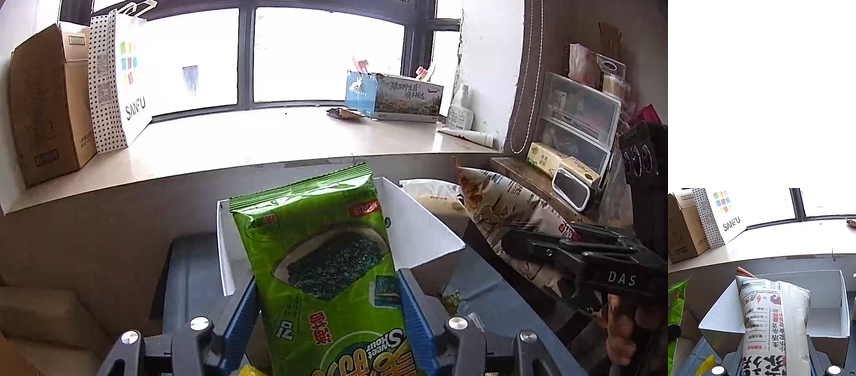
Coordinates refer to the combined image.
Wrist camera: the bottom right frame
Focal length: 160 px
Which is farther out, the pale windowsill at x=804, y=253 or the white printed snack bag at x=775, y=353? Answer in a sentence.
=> Ranking the pale windowsill at x=804, y=253 and the white printed snack bag at x=775, y=353 by depth, the farther comes out as the pale windowsill.
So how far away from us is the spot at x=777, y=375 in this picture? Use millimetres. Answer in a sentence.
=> Measured from the camera, the spot at x=777, y=375 is 74 mm away.
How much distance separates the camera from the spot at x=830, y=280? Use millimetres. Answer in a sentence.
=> Looking through the camera, the spot at x=830, y=280 is about 377 mm away.
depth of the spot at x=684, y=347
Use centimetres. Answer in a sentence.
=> The spot at x=684, y=347 sits 82 cm from the camera.
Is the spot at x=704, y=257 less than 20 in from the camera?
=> No.
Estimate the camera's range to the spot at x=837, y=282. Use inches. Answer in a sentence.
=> The camera is separated from the spot at x=837, y=282 by 15 in.
